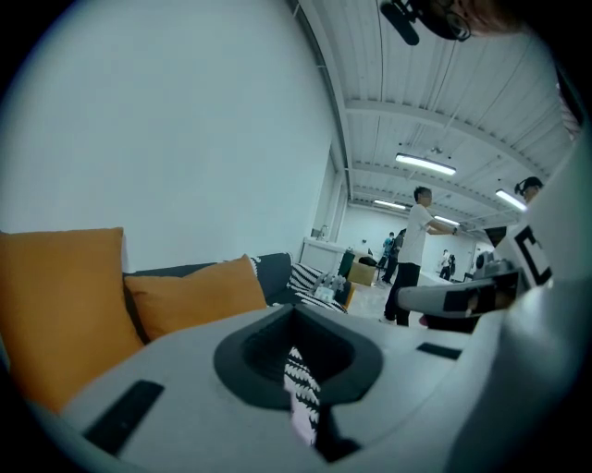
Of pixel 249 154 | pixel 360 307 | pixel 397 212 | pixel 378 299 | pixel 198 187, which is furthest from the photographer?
pixel 397 212

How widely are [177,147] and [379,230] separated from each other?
5.076m

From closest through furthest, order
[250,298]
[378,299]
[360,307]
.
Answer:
[250,298], [360,307], [378,299]

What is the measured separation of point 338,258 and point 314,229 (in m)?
1.017

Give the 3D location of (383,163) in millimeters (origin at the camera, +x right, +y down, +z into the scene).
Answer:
(2050, -1704, 2707)

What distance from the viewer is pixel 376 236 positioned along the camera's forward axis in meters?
4.282

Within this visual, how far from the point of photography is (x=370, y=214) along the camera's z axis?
4360mm

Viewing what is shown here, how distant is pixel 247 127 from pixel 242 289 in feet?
2.408

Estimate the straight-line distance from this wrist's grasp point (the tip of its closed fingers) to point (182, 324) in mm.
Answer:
375

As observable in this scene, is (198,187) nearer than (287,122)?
Yes

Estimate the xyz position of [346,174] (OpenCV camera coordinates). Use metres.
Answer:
(1.434, -1.764, 3.573)

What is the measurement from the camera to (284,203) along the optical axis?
1037 mm

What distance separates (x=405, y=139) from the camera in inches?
67.75

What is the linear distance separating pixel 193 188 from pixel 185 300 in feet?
1.245

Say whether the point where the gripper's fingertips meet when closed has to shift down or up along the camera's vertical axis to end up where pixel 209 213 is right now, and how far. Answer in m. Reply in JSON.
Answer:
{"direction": "up", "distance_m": 0.150}

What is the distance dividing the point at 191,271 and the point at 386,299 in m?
2.819

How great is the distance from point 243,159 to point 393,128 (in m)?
2.486

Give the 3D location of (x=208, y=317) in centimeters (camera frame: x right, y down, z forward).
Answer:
(-25.1, 23.4, 33.6)

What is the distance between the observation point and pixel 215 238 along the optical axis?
1.889 feet

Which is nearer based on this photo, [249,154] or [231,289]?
[231,289]

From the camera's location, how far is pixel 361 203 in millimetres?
4423

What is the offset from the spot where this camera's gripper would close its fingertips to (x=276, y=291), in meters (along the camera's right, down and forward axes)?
(-0.146, 0.347, 0.873)

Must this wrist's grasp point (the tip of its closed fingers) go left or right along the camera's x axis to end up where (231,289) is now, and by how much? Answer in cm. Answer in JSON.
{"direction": "left", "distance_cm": 23.7}

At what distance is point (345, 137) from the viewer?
6.613ft

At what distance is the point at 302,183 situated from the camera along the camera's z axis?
4.077 ft

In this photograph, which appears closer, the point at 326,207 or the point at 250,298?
the point at 250,298

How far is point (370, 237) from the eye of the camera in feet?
14.302
